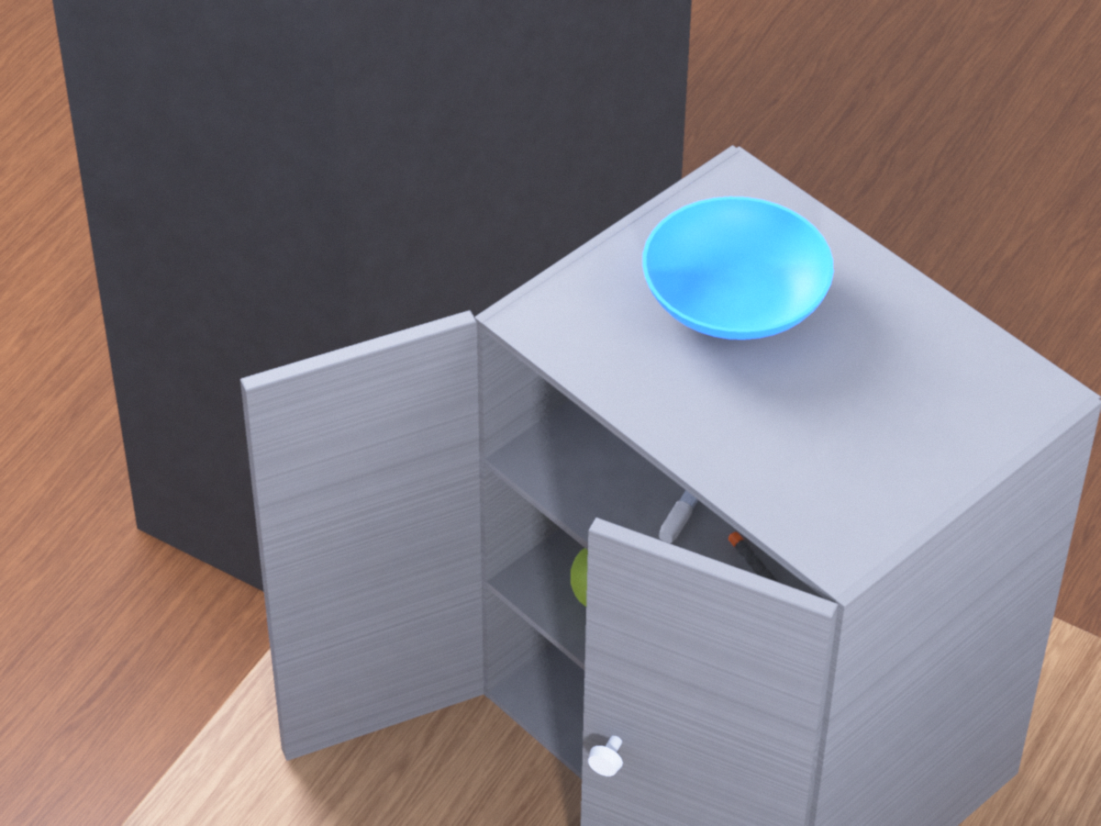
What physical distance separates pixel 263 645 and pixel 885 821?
1.504m

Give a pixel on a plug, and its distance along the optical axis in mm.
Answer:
(677, 518), 2297 mm

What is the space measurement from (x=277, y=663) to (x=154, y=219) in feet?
3.359

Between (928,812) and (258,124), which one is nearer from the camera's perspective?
(928,812)

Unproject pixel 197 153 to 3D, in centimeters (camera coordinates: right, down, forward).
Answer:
(-40.1, -29.5, 320.5)

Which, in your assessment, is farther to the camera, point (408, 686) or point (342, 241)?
point (342, 241)

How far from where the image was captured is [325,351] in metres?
3.330

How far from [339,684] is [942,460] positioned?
640 mm

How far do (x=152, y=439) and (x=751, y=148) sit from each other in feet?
3.859

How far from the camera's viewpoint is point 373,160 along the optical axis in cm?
315.0

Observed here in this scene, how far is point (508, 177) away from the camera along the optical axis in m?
3.504

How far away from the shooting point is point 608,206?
3.848 m

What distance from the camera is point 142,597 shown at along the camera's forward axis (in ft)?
12.394

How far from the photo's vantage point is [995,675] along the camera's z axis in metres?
2.363

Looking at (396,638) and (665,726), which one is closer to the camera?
(665,726)

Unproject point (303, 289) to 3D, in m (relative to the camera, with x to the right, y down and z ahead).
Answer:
(-0.287, -0.143, 3.270)

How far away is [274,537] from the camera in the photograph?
7.626 ft

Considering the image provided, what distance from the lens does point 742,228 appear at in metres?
2.284
